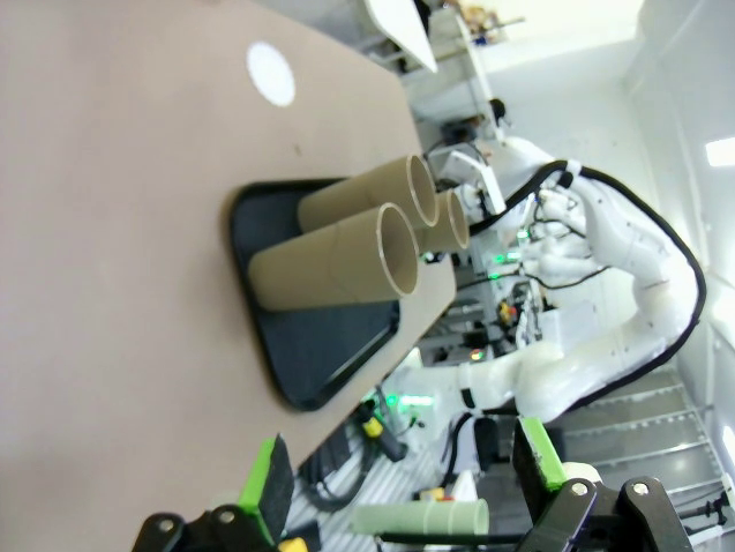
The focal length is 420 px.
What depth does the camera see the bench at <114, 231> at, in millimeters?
The bench at <114, 231> sits about 293 mm away.
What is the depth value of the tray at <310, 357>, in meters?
It's roughly 0.487 m from the lens.
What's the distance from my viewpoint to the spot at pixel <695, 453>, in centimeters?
306.0 cm, roughly.
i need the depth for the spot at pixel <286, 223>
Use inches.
I'd estimate 19.6 in.
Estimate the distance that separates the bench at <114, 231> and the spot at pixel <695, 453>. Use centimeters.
Best guess: 486.3 cm.
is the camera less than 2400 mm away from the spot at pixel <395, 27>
Yes.
